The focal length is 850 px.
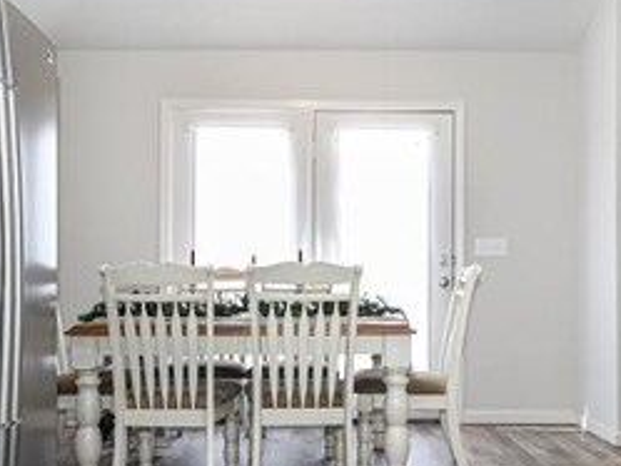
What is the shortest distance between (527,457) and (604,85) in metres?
2.21

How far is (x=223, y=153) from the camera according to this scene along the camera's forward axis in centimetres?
563

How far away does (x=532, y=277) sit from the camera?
5491mm

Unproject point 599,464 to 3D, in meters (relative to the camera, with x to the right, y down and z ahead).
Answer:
(1.47, 1.18, 4.24)

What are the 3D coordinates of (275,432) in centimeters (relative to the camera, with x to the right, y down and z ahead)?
(-22, 124, 523)

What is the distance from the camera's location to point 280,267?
3370mm

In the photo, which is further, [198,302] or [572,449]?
[572,449]

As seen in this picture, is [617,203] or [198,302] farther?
[617,203]

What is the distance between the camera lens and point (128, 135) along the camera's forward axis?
221 inches

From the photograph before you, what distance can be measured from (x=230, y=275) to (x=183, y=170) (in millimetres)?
1804

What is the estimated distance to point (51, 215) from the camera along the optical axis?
8.82 ft

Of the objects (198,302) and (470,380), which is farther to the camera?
(470,380)

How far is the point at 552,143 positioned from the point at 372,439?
2.38 meters

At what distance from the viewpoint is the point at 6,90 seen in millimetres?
2299

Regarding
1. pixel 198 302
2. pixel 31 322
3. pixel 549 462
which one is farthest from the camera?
pixel 549 462

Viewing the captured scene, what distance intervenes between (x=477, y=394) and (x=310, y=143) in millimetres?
1974

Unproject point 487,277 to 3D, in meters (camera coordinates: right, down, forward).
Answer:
(1.16, 0.30, 5.50)

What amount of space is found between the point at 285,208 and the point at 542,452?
7.33 ft

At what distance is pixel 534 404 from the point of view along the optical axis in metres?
5.47

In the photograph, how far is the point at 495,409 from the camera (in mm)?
5452

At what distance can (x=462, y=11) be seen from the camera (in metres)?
5.26

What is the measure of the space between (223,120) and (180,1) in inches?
32.0

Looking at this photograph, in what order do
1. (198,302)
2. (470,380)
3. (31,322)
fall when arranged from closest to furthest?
(31,322) → (198,302) → (470,380)
